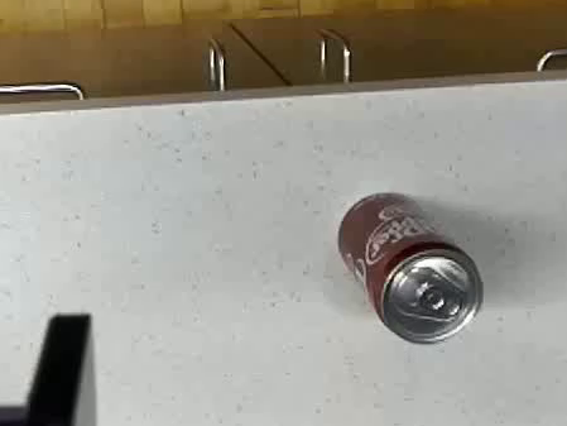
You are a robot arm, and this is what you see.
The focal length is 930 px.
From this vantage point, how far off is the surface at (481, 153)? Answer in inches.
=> It's 23.0 inches away.
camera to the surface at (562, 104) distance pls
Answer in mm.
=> 584 millimeters.
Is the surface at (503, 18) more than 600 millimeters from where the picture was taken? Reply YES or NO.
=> YES
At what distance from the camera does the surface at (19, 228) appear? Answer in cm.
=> Close to 55.3 centimeters.
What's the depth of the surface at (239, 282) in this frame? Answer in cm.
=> Looks like 58.5 centimeters.
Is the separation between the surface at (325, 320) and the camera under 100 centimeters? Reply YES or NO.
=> YES
